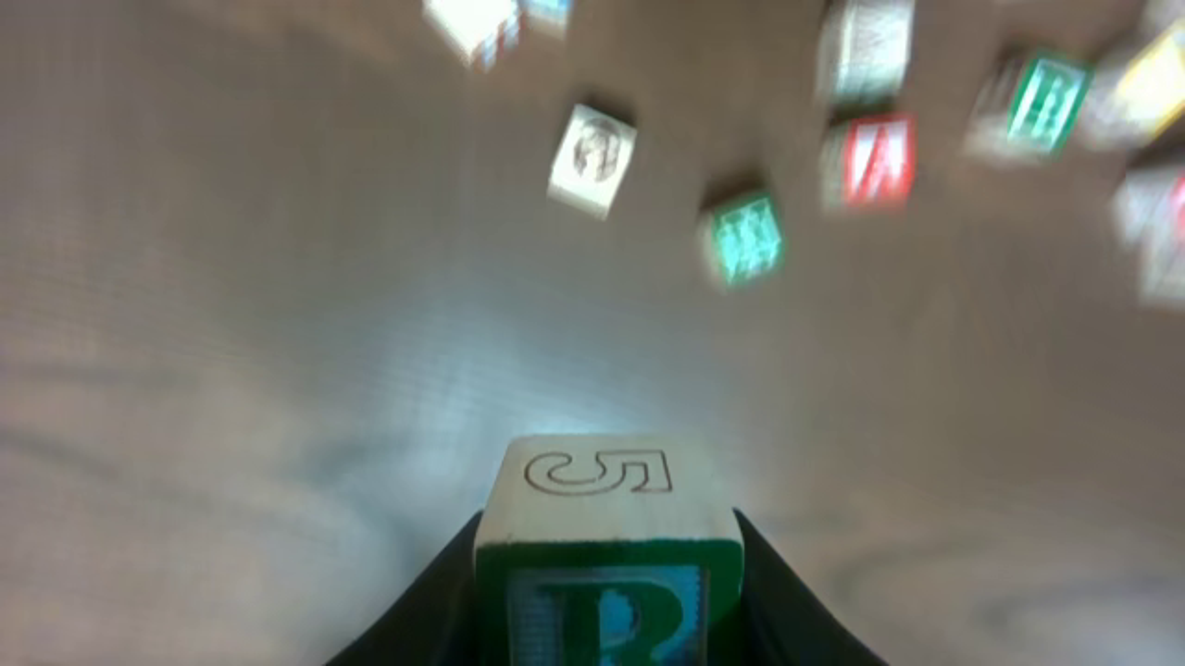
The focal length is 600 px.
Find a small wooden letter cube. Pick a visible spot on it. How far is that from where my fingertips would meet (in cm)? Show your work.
Where the fingertips would meet: at (591, 546), depth: about 9.5 cm
Small wooden letter cube: at (865, 39), depth: about 25.7 cm
Ahead = object depth - fingertip depth = 25.7 - 9.5 = 16.2 cm
Right of the fingertips: about 11.7 cm
Down from the fingertips: about -16.0 cm
Total distance = sqrt(ahead^2 + right^2 + down^2) = sqrt(16.2^2 + 11.7^2 + (-16.0)^2) = 25.6 cm
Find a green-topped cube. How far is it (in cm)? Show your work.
Pixel: (743, 234)
Edge pixels: (730, 202), (755, 276)
Size in the image = sqrt((755 - 730)^2 + (276 - 202)^2) = 78 px
Real size: about 3.6 cm
Distance from the camera = focal length * real size / size in the image = 600 * 3.6 / 78 = 27.7 cm
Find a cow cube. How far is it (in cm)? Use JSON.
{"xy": [871, 156], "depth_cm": 26.7}
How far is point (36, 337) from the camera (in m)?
0.310
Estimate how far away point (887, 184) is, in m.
0.271
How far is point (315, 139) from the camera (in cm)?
29.2
